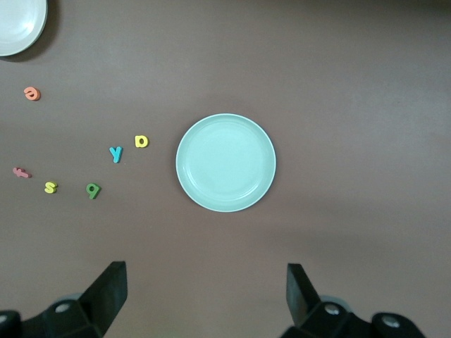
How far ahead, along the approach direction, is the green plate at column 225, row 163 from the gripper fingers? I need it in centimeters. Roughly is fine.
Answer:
About 40 cm.
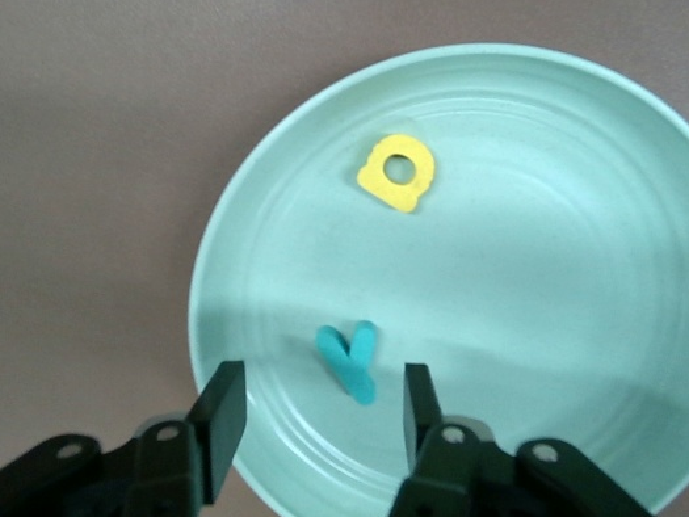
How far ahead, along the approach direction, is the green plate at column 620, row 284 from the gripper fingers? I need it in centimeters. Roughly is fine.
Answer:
About 3 cm.
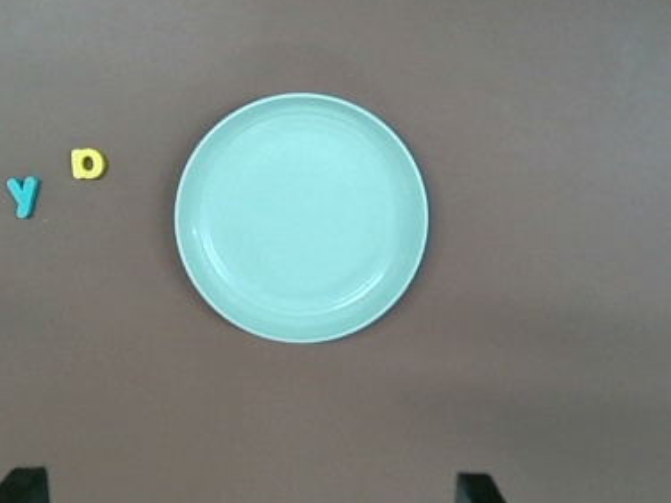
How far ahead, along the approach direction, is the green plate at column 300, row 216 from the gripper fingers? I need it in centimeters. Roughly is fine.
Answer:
About 40 cm.
